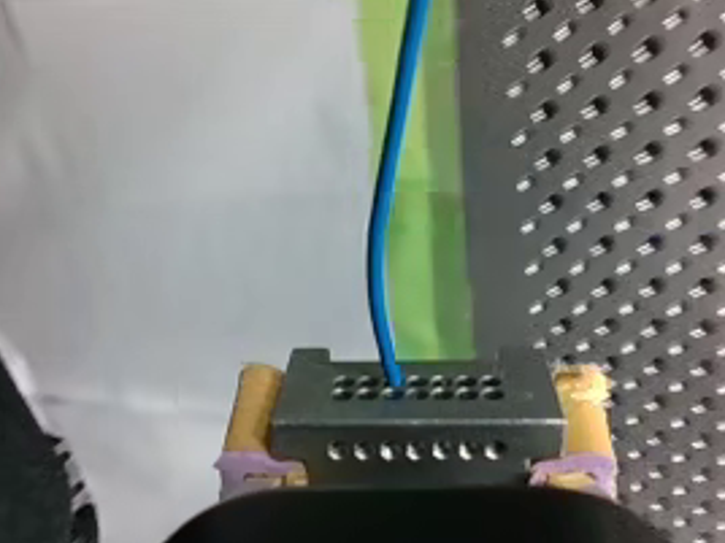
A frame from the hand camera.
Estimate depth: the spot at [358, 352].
Around 0.42 m.
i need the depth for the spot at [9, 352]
Around 0.56 m.
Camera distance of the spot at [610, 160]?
Around 0.33 m.
